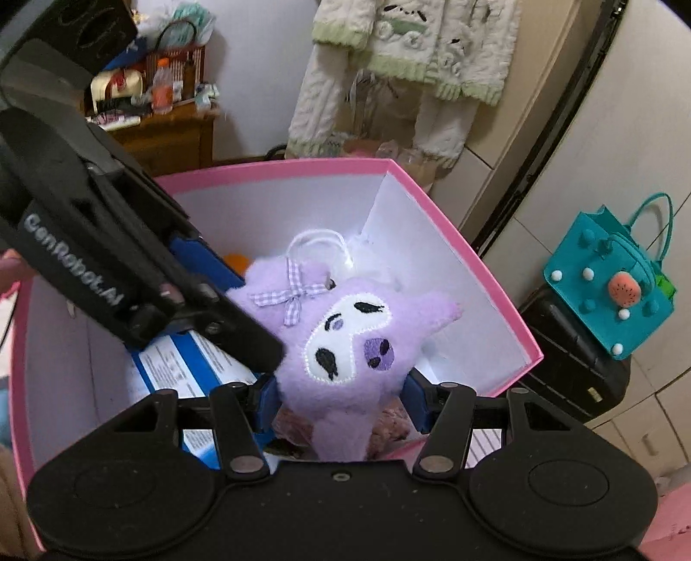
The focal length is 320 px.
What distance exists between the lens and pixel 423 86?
686 mm

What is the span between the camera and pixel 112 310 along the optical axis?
67 mm

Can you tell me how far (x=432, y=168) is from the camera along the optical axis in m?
0.968

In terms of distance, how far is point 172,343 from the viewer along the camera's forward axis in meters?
0.212

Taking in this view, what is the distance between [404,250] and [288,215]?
0.104 m

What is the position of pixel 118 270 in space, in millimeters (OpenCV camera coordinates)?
(-53, -7, 64)

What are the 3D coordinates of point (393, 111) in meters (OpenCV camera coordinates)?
(0.208, -0.733, 1.085)

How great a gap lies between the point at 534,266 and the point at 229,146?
1299 mm

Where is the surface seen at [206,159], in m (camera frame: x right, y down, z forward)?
(-0.422, -0.448, 0.891)

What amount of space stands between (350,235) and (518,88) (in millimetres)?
862

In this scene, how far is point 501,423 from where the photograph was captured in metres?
0.085

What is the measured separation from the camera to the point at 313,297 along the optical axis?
0.147 metres

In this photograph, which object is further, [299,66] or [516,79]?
[299,66]

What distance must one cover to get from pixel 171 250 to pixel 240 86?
50.47 inches

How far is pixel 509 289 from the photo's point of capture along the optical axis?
35.57 inches

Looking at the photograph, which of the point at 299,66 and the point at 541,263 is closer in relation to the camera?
the point at 541,263

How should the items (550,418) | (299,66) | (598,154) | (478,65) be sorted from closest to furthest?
(550,418) → (598,154) → (478,65) → (299,66)

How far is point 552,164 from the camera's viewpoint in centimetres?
64.5

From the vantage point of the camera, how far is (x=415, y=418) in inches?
4.35

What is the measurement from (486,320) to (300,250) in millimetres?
179

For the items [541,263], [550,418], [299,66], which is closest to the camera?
[550,418]

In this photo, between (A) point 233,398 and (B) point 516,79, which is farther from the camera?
(B) point 516,79

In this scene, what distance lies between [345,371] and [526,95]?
101.6 centimetres
